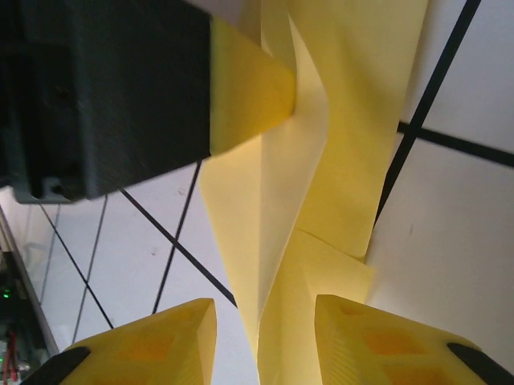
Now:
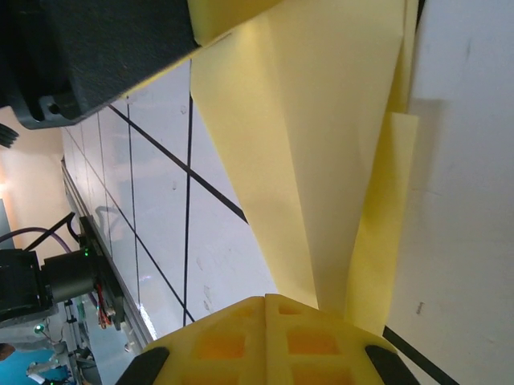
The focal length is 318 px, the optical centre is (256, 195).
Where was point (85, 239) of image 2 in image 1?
[6, 278]
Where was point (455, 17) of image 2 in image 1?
[404, 212]
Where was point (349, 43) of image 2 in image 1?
[340, 203]
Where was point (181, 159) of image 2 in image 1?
[168, 230]
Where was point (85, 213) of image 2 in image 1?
[11, 248]
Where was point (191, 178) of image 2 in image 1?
[176, 249]
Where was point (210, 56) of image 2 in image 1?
[222, 164]
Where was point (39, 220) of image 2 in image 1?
out of view
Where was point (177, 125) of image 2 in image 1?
[171, 201]
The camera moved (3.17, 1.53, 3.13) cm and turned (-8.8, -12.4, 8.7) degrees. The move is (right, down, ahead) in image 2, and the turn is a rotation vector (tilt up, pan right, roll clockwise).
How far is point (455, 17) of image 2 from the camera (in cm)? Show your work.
In image 1: (404, 212)
Lens distortion: small
Corrected for the turn = (404, 212) rotated by (8.8, 12.4, -8.7) degrees = (498, 130)
Parallax in y = 130 - 17 = 113 px
Pixels from centre = 130 - 195 = -65 px
Depth = (focal length * move down - pixels from centre * move ahead) / parallax = (318 * 1.53 - (-65) * 3.13) / 113 = (486.54 - (-203.45)) / 113 = 689.99 / 113 = 6.1 cm
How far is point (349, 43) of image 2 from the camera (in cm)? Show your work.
In image 1: (340, 203)
Lens distortion: small
Corrected for the turn = (340, 203) rotated by (8.8, 12.4, -8.7) degrees = (417, 133)
Parallax in y = 133 - 43 = 90 px
Pixels from centre = 133 - 195 = -62 px
Depth = (focal length * move down - pixels from centre * move ahead) / parallax = (318 * 1.53 - (-62) * 3.13) / 90 = (486.54 - (-194.06)) / 90 = 680.6 / 90 = 7.6 cm
